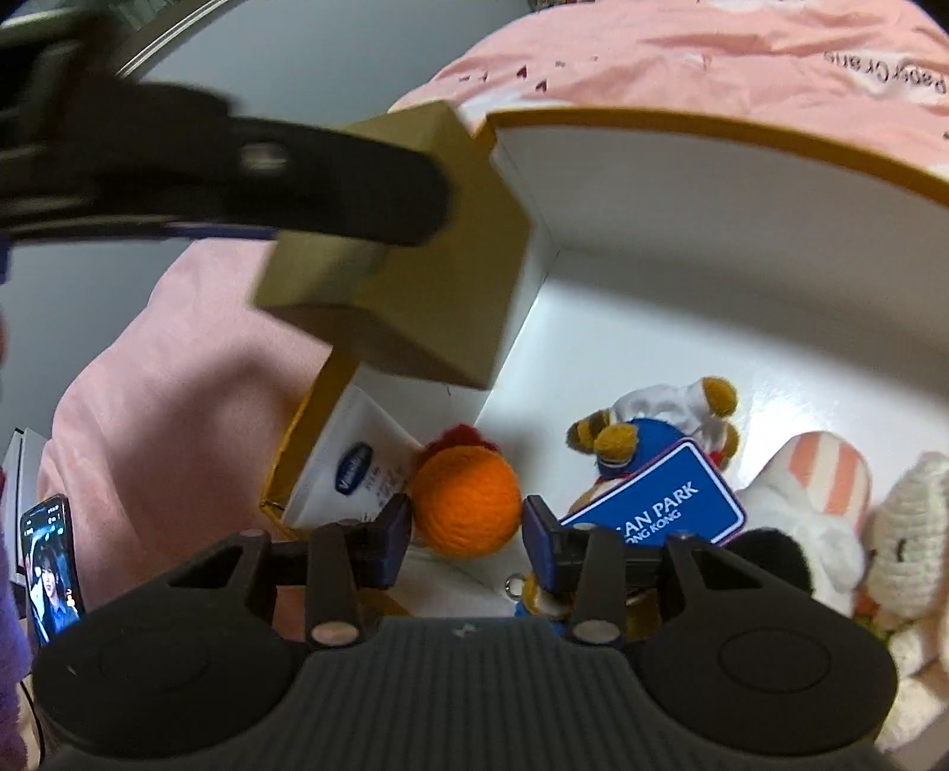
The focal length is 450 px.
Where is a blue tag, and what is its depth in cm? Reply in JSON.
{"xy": [659, 504], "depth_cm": 13.1}
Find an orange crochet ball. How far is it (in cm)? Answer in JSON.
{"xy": [466, 504], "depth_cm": 13.4}
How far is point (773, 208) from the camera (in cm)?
15.0
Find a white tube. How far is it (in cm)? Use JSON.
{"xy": [356, 468], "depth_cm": 16.2}
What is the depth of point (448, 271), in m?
0.099
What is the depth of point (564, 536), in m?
0.105
